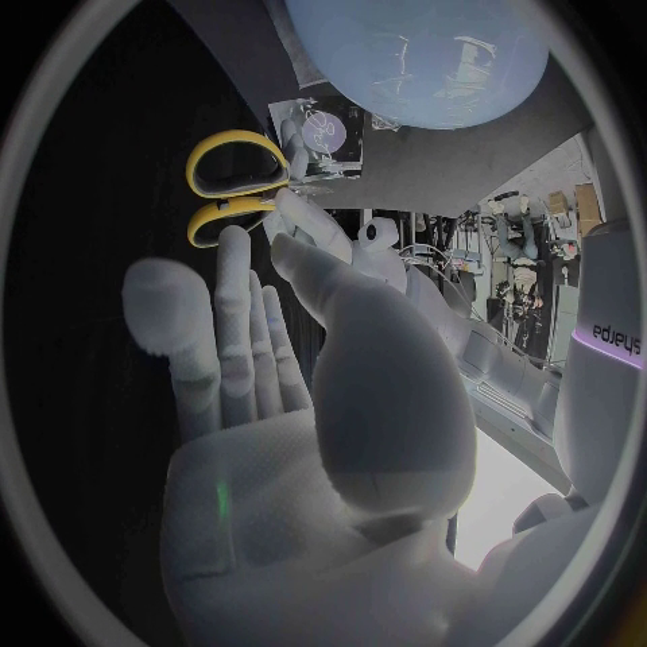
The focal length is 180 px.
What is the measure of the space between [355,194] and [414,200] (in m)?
0.194

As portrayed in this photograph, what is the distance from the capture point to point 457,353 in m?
0.276

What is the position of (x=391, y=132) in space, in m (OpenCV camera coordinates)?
(0.142, -0.297, 0.261)

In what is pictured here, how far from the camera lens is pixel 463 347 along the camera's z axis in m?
0.274

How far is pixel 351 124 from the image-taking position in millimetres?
257

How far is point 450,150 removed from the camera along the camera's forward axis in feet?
0.827

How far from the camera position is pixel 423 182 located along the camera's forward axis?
1.268 ft

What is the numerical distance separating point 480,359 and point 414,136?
1.200ft

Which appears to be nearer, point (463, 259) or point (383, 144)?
point (383, 144)

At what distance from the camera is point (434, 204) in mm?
471

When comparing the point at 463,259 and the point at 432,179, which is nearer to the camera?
the point at 432,179

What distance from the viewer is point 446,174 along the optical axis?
1.065ft

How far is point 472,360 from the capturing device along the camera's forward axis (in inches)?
10.42

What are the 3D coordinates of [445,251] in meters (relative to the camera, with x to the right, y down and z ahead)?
(0.556, -0.253, 0.658)

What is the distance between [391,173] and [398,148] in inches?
3.42

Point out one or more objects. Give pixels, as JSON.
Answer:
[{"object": "yellow handles", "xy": [235, 189]}]

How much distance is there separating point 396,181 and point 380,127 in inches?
7.39
